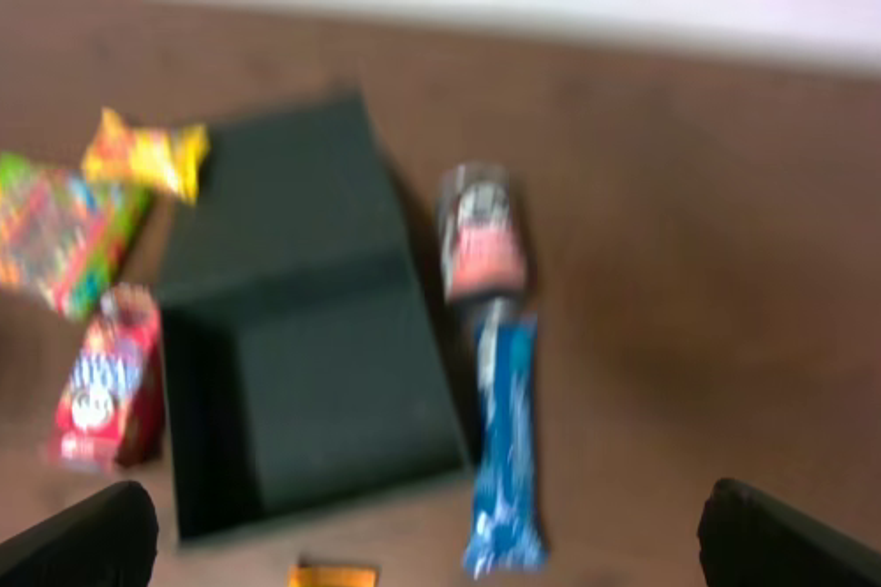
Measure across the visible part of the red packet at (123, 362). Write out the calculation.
Real size ≈ 15.3 cm
Edge pixels: (97, 467), (142, 288)
Size in the image = √((142 - 97)² + (467 - 288)²) = 185 px
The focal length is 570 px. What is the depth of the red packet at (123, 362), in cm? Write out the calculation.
Distance = focal length × real size / size in the image = 570 × 15.3 / 185 = 47.1 cm
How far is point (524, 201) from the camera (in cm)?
54.1
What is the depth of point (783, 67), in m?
0.581
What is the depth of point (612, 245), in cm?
51.6
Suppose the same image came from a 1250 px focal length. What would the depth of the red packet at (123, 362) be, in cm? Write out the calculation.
Distance = focal length × real size / size in the image = 1250 × 15.3 / 185 = 103.4 cm
